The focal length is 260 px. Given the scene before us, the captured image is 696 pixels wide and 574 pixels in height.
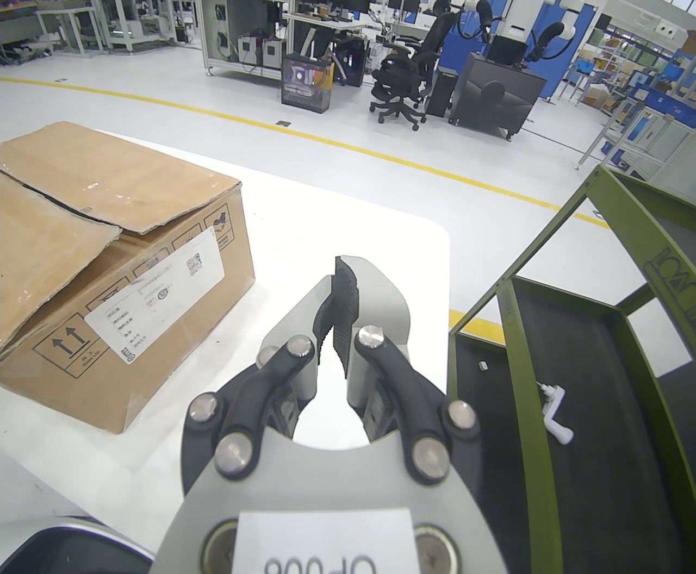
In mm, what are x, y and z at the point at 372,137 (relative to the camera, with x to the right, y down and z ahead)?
(317, -1323, 2392)

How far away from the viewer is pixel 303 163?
1900 millimetres

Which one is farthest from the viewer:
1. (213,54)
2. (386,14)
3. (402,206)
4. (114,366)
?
(386,14)

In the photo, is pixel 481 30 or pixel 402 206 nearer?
pixel 402 206

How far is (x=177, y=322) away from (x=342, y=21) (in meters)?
3.677

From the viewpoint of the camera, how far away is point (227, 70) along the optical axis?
3.131 meters

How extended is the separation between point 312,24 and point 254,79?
958mm

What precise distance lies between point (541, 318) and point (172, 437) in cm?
81.0

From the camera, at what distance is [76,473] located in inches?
8.97

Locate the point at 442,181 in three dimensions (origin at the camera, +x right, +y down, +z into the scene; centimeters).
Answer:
(82.7, -77.9, 203.7)

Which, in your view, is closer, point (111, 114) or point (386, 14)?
point (111, 114)

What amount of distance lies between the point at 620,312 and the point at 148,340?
1.062 metres

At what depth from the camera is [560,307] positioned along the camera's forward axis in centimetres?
69.5

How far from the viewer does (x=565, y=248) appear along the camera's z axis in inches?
67.43

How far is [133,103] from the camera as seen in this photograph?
7.329 ft

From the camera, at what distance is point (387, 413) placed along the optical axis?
0.247 ft

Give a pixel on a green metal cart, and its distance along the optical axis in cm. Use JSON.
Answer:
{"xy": [521, 347], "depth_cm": 56.1}

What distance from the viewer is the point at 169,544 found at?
0.044 meters
